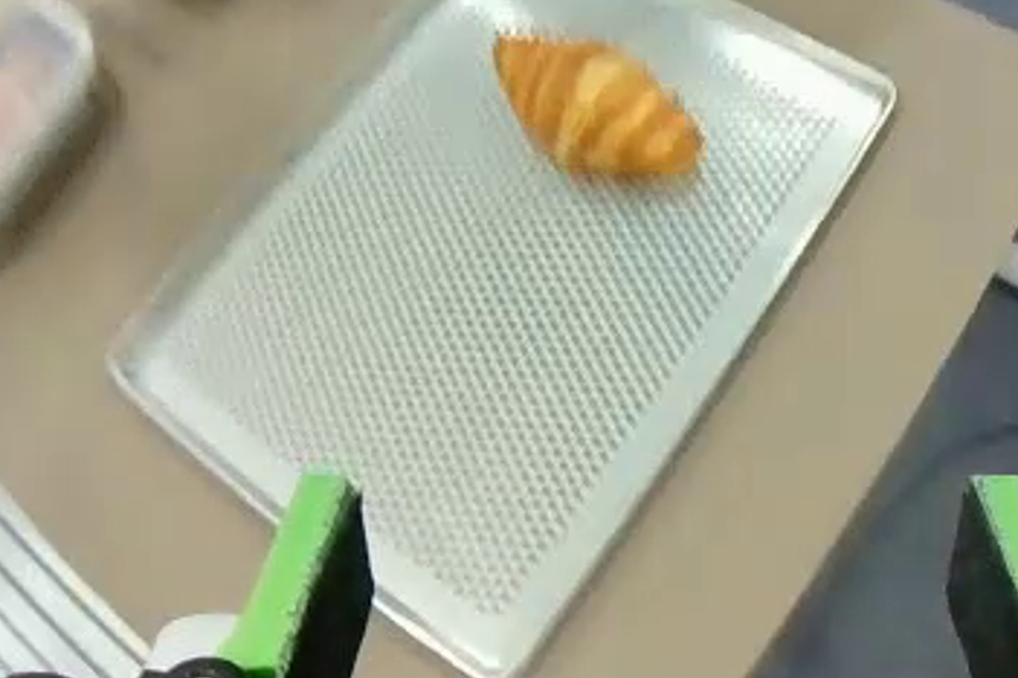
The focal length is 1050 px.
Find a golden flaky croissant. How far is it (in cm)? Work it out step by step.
Position in the image: (587, 102)
Endpoints: (508, 102), (684, 114)
Size in pixels = √((684 − 508)² + (114 − 102)²) = 176 px
Physical size ≈ 10.5 cm
Depth = focal length × physical size ÷ size in pixels = 1050 × 10.5 ÷ 176 = 62.6 cm
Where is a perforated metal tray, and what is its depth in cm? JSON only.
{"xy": [450, 320], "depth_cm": 58.2}
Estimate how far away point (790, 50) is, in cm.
63.9
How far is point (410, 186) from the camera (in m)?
0.621
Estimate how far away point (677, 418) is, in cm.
54.1
